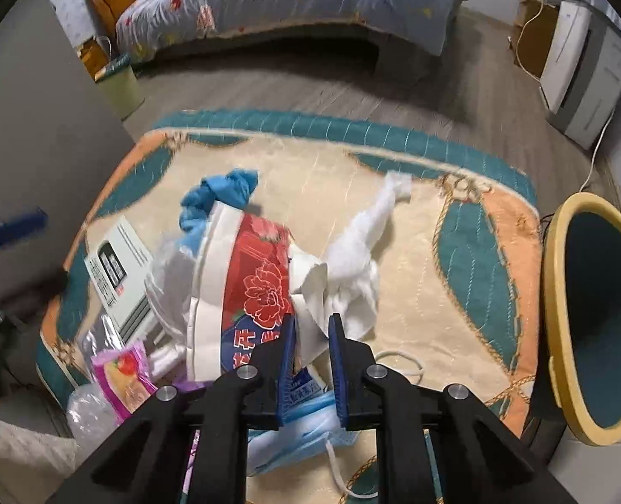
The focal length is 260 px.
Query: Would you say pixel (339, 220) sits under 40 centimeters away from the camera?
Result: yes
Query: what is distance of pixel (191, 55) to the camera
Round it.
Result: around 107 centimeters
Query: What depth does the camera see pixel (116, 321) at? Round it.
Result: around 17 centimeters
Query: depth of pixel (219, 325)
Round it.
Result: around 13 centimeters
Query: Pixel (491, 104) from pixel (219, 325), distance? Round it.
Result: around 98 centimeters
Query: Which is nearer to us in this shot, pixel (491, 104) or pixel (112, 143)?
Result: pixel (112, 143)
Query: Camera distance of pixel (443, 134)? Round it.
Result: around 56 centimeters
